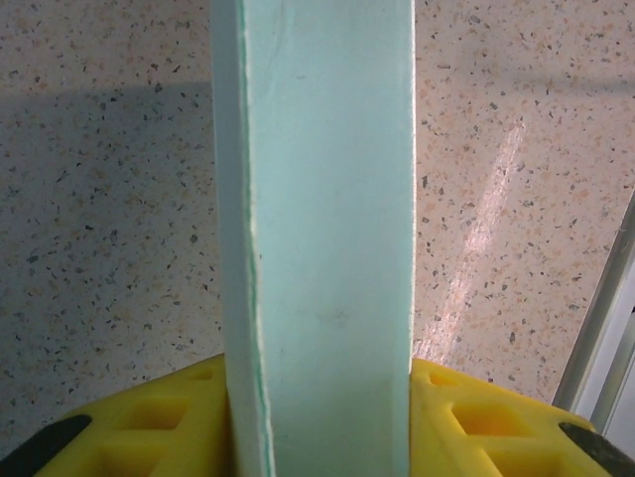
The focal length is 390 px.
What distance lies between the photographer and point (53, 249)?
0.579 feet

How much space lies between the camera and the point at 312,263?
0.072m

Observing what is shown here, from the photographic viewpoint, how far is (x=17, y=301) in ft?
0.579

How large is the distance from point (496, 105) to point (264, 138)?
0.153 meters

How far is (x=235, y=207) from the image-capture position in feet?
0.233

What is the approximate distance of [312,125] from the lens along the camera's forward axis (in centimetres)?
7.1

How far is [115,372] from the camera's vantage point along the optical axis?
0.179 metres

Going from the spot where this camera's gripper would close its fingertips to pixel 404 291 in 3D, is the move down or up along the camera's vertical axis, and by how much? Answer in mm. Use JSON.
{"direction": "up", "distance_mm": 24}

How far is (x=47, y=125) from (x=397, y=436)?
194 mm

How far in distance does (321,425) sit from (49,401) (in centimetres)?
16.9

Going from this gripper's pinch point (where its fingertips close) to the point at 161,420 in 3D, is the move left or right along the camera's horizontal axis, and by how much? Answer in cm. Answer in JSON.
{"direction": "left", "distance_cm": 3.1}

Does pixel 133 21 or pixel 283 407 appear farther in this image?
pixel 133 21

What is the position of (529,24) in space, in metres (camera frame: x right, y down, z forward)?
(0.100, -0.101, 0.181)

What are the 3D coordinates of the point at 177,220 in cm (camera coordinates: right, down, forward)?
(-6.5, -0.8, 17.8)

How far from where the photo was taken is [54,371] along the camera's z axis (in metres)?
0.178

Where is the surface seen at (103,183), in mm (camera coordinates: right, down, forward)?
(-98, -25, 177)

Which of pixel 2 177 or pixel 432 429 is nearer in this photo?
pixel 432 429

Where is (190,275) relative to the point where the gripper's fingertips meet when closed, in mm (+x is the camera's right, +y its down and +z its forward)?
(-60, -17, 86)

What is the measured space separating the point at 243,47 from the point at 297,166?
2.3cm

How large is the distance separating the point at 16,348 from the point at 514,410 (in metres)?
0.207

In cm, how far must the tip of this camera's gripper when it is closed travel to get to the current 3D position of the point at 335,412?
1.9

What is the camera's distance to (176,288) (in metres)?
0.179

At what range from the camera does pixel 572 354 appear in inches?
7.28

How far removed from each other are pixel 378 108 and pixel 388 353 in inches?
1.86
